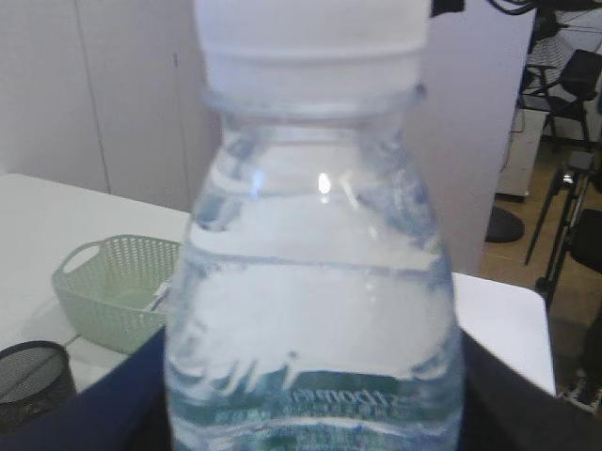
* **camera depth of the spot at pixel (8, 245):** 818 millimeters
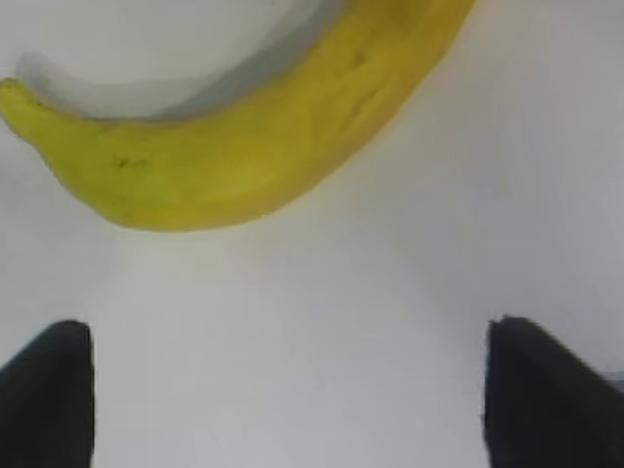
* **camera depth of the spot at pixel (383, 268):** 278 millimeters
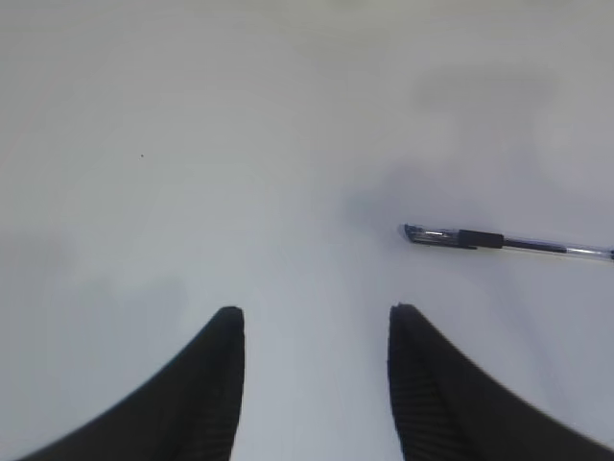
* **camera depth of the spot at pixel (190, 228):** 355 millimeters
